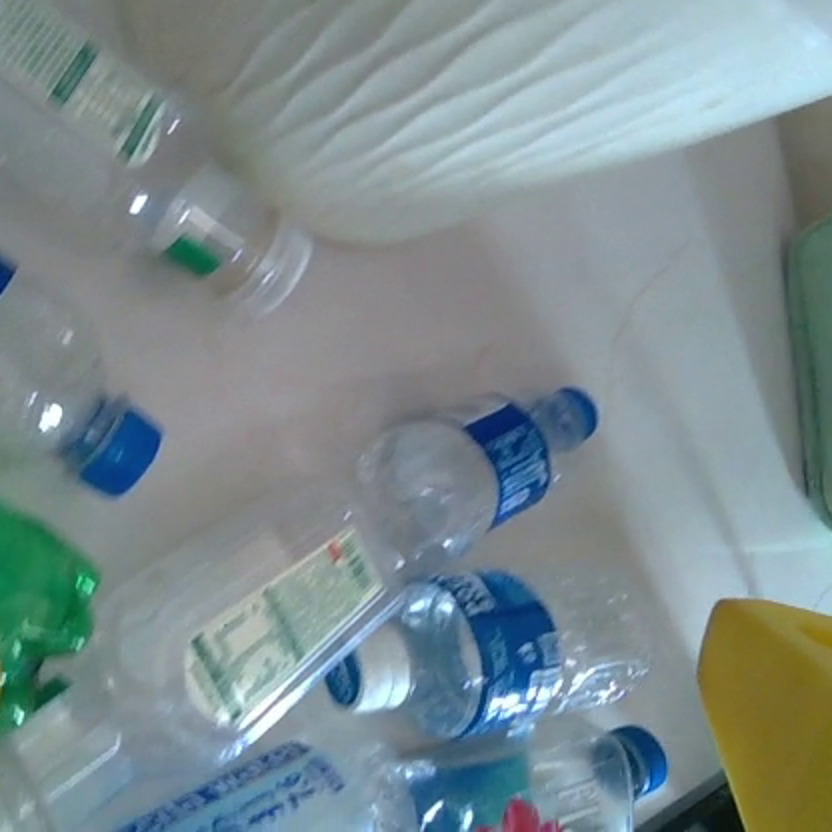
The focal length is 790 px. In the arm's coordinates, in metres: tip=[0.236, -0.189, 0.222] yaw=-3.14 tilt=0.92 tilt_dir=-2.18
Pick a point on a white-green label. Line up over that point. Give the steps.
White-green label: at (231, 643)
Where the gripper would land: (9, 599)
Gap right in the picture ≈ 0.065 m
Gap up in the picture ≈ -0.014 m
Picture right, in the arm's axes = (cos(yaw), sin(yaw)) = (cos(-3.14), sin(-3.14)) = (-1.000, -0.002)
Picture up, in the arm's axes = (-sin(yaw), cos(yaw)) = (0.002, -1.000)
Move = gap right · picture right + gap up · picture up = 0.065 · (-1.000, -0.002) + (-0.014) · (0.002, -1.000) = (-0.065, 0.014) m
Goal = tip + move = (0.236, -0.189) + (-0.065, 0.014) = (0.171, -0.175) m
Length of the move = √((-0.065)² + 0.014²) = 0.066 m
Lined up before moving (within 0.02 m)? 0.066 ≥ 0.02, so no
